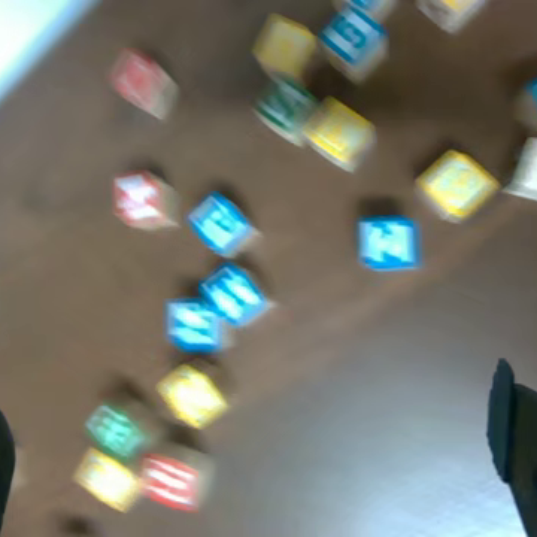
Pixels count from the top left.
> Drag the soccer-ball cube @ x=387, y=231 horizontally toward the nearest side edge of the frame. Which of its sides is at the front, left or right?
Right
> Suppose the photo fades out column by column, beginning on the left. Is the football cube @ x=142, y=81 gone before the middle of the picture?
Yes
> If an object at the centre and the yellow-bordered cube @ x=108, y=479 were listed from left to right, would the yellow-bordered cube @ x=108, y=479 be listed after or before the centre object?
Before
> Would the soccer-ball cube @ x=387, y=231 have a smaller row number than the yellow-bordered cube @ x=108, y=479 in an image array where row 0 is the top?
Yes
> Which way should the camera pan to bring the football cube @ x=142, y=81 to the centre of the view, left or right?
Left
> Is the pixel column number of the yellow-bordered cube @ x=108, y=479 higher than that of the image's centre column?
No
